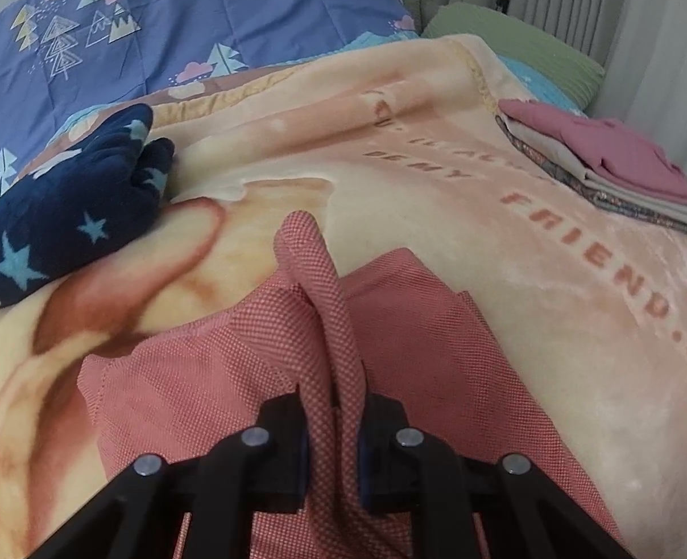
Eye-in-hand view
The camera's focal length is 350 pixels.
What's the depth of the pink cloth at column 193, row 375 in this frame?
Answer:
14.2 cm
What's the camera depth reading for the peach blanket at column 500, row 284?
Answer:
21.5 cm
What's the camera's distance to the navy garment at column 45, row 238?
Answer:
19.9 cm
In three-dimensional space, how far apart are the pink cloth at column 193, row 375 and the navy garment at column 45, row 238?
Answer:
19.1 cm
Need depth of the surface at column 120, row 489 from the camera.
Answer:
5.4 cm
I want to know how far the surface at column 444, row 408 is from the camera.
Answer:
15.7 cm
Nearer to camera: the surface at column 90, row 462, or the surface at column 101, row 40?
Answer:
the surface at column 90, row 462
